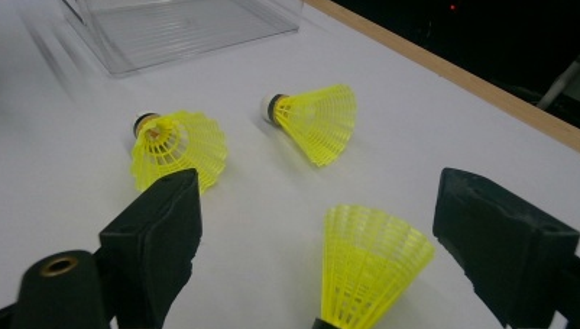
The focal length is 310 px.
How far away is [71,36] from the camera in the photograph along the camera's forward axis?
0.35 meters

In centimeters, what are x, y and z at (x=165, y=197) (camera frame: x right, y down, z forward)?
(-3.0, 0.8, 7.5)

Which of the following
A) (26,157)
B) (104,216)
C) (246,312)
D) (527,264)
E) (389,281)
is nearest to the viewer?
(527,264)

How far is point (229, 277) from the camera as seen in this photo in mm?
185

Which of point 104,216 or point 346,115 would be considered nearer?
point 104,216

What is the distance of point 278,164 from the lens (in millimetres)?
254

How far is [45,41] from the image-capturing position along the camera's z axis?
1.099 feet

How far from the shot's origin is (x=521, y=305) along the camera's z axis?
0.07 metres

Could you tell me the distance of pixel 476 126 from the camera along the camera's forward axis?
32.7cm

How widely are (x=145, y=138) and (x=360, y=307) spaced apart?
170mm

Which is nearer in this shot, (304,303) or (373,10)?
(304,303)

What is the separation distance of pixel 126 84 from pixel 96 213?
5.93 inches

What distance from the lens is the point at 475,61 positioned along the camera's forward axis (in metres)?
1.66

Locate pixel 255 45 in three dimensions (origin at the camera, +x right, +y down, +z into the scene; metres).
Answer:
(-0.043, -0.147, 0.389)

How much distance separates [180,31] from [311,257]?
1.037 feet

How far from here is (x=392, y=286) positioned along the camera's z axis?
15.2cm

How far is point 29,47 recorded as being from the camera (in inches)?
12.69

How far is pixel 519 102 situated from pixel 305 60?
0.29 meters

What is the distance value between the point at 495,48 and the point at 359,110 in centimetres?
163.1

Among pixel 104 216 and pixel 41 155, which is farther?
pixel 41 155

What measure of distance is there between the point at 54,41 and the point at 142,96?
144 mm

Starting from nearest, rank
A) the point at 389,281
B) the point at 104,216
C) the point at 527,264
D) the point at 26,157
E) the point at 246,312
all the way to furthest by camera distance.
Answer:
the point at 527,264, the point at 389,281, the point at 246,312, the point at 104,216, the point at 26,157

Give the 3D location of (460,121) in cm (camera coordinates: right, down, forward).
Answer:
(18.1, -4.6, 33.1)
